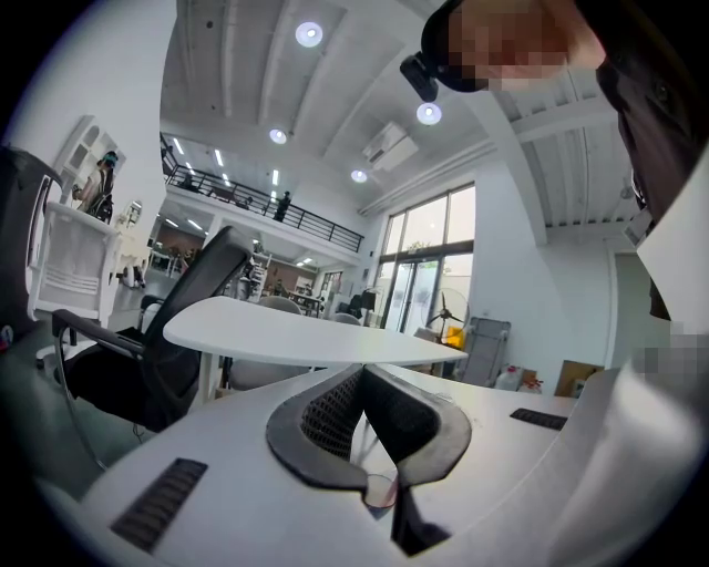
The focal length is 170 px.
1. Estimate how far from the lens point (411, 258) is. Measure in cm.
438.6 cm
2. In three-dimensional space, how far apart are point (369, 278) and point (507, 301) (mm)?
3743 mm
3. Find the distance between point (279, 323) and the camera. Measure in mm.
557 mm
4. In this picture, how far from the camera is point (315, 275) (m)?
6.049 m
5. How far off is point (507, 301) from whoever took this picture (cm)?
204.6 cm
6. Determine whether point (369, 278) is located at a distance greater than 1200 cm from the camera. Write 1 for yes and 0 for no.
0
